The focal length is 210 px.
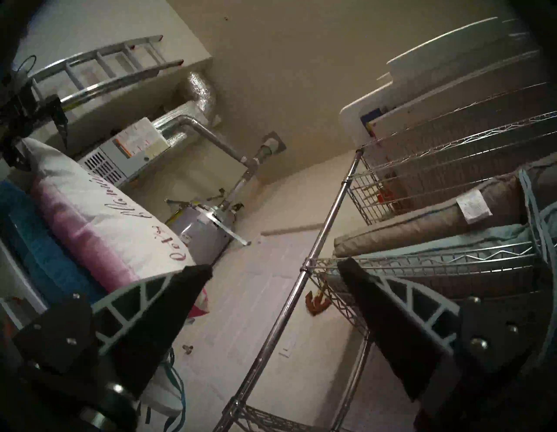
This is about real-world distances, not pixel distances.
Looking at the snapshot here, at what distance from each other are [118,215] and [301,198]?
198.3 centimetres

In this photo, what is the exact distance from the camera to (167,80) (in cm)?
202.1

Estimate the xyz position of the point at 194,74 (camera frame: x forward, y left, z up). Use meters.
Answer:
(2.294, 0.939, 1.593)

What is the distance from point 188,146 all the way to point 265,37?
61.60 inches

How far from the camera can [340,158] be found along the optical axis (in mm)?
2361

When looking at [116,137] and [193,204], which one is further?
[193,204]

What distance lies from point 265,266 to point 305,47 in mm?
2023

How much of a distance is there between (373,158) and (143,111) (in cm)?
245.4

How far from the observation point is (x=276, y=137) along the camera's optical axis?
105.39 inches

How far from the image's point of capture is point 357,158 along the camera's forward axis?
87.1 cm

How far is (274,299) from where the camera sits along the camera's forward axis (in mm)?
1354

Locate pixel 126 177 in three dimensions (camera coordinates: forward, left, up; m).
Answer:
(1.591, 1.205, 0.270)

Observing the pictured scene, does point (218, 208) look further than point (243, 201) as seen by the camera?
No

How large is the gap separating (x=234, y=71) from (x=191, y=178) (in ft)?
4.590

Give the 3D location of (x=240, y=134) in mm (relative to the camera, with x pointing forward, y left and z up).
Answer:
(2919, 480, 1071)

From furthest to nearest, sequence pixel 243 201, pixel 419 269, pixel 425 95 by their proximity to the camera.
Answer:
pixel 243 201
pixel 425 95
pixel 419 269

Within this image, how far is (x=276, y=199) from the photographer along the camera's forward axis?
2637mm

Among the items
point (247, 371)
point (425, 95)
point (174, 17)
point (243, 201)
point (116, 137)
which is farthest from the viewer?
point (243, 201)

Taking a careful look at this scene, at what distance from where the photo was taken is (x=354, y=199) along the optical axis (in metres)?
0.819

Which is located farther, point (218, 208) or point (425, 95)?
point (218, 208)

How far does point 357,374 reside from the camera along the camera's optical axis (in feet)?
2.050

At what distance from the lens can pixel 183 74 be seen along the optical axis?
7.074ft

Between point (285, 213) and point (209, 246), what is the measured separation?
2.858 ft
